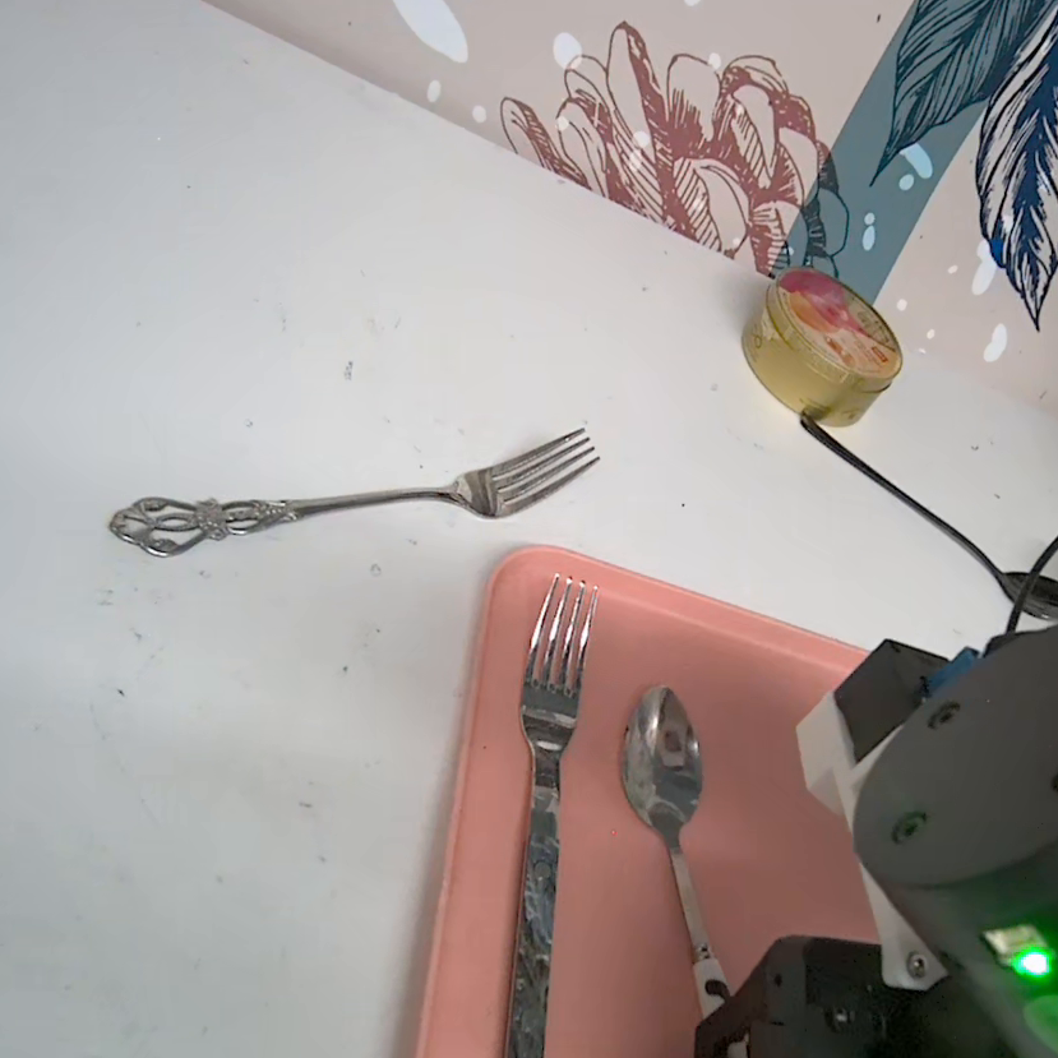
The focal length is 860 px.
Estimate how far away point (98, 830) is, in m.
0.260
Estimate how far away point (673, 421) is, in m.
0.493
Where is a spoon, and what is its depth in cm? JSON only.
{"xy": [657, 752], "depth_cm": 34.3}
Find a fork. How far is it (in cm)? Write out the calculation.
Position in the image: (495, 491)
Endpoints: (121, 539), (594, 464)
Size in the image = √((594 - 121)² + (539 - 464)²) = 479 px
Physical size ≈ 21.5 cm
Distance = focal length · physical size / size in the image = 860 · 21.5 / 479 = 38.6 cm
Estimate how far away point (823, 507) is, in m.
0.509
